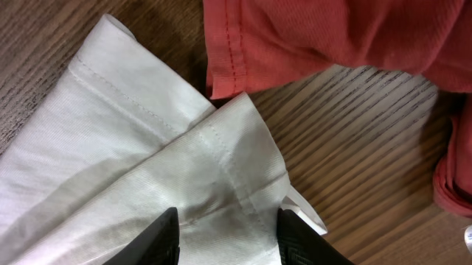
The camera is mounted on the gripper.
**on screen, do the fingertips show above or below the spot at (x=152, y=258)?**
The fingertips appear above the spot at (x=152, y=258) in the frame.

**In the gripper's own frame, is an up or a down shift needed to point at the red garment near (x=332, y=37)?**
The gripper should go up.

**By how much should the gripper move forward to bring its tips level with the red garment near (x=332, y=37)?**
The red garment near (x=332, y=37) is 1.0 cm ahead.

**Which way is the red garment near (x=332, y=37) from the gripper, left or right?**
Should be right.

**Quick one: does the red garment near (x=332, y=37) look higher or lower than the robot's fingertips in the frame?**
The red garment near (x=332, y=37) is higher in the frame.

